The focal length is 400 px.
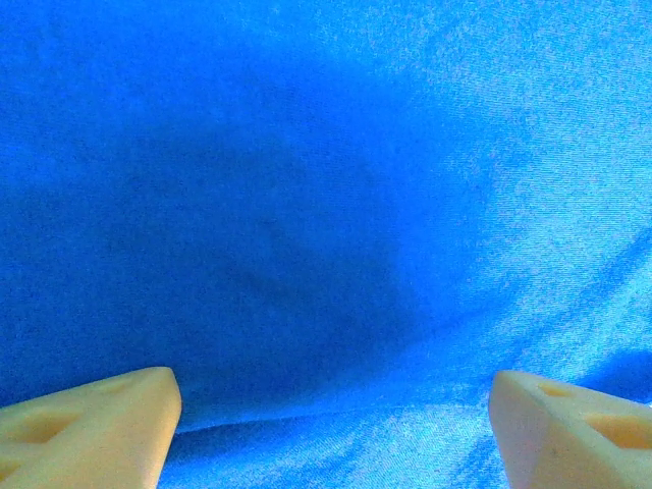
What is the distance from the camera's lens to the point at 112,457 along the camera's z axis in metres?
0.069

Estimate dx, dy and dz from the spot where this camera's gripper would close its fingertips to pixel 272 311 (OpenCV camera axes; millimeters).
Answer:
(-14, -18, 4)

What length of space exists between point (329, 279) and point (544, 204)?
70mm

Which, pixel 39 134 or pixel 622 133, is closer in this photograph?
pixel 39 134

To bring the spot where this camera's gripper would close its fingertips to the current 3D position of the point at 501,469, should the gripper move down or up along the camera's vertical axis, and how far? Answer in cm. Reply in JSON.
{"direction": "down", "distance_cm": 4.0}

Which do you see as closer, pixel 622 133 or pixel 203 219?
pixel 203 219

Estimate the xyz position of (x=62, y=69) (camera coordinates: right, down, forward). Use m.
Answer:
(-0.051, -0.034, 0.076)

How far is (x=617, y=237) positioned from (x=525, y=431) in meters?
0.086

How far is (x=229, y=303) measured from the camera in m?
0.093

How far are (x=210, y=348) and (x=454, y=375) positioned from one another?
7.0 centimetres

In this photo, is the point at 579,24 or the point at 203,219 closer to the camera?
the point at 203,219

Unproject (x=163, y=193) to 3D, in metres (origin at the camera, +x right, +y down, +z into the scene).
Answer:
(-0.035, -0.011, 0.085)

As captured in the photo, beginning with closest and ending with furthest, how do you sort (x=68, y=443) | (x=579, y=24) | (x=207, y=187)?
1. (x=68, y=443)
2. (x=207, y=187)
3. (x=579, y=24)

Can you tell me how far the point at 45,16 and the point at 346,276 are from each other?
8.2 cm

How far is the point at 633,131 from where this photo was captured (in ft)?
0.409

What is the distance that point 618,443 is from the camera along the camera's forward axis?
0.071 metres

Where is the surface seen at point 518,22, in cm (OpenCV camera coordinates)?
(5.2, -6.0, 10.6)

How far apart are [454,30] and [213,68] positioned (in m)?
0.061

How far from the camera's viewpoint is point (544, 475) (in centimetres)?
7.1

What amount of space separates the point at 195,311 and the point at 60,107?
0.050 meters

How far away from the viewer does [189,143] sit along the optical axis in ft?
0.280

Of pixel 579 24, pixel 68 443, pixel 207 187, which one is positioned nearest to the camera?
pixel 68 443

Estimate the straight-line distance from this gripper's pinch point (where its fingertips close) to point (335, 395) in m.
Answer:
0.014

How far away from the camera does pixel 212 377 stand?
0.310 ft

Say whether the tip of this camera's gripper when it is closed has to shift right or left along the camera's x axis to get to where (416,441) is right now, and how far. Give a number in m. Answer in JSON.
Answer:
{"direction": "right", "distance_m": 0.026}

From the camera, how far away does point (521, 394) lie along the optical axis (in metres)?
0.079

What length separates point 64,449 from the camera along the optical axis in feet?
0.195
